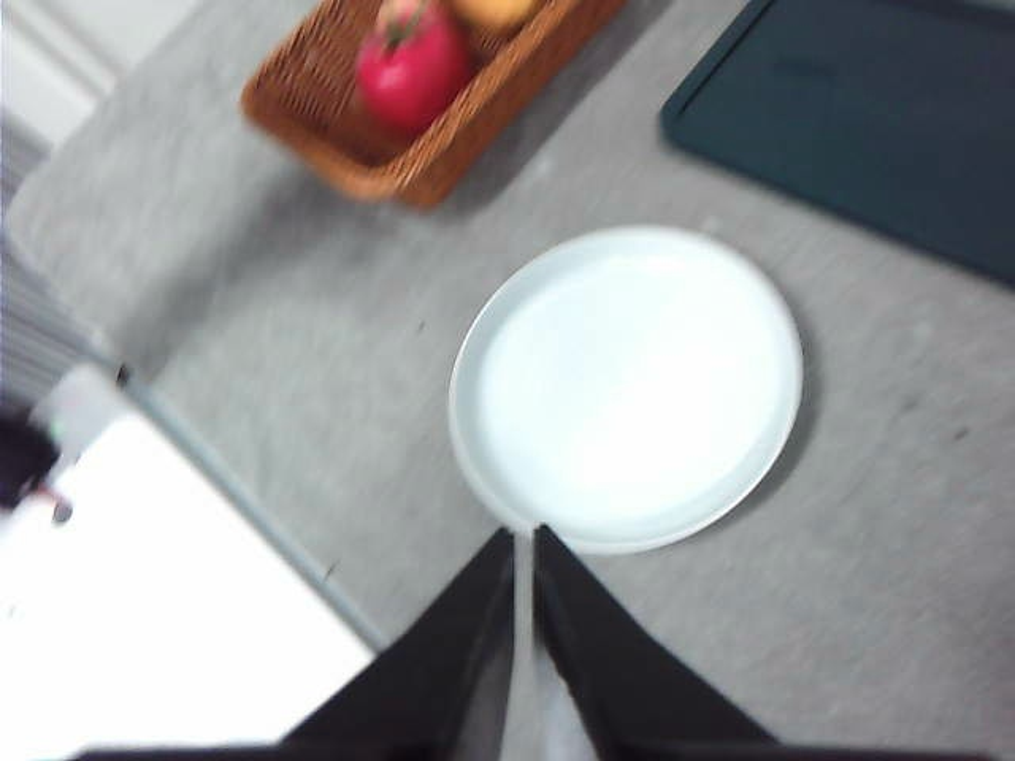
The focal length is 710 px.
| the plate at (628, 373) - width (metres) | 0.187 |
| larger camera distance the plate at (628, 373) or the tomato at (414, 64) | tomato |
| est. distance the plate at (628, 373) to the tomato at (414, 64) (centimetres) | 24.2 |
